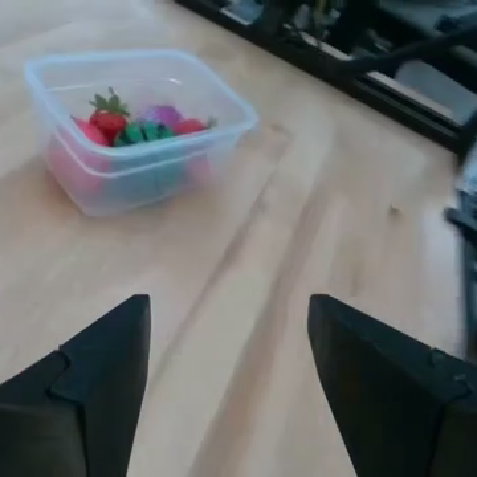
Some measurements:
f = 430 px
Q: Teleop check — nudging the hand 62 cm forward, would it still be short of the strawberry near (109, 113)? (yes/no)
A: no
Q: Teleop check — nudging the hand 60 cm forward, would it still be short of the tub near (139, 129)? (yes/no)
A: no
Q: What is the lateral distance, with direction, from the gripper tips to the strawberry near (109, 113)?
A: My estimate is 8.4 cm to the left.
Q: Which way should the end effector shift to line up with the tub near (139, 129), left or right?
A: Left, no doubt.
